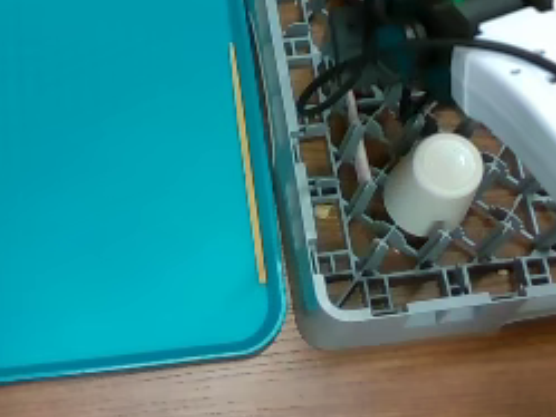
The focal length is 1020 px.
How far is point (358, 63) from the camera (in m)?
0.785
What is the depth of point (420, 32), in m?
0.609
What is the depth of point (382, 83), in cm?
78.6
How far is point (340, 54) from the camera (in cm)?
78.5
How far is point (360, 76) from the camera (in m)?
0.786
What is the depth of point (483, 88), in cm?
57.7
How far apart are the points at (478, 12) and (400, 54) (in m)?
0.058
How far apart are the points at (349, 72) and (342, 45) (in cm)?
2.1
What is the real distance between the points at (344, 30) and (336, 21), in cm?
1.0
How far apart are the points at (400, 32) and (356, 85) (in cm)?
17.1
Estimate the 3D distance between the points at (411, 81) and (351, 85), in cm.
4.7
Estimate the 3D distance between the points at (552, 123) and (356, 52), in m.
0.271
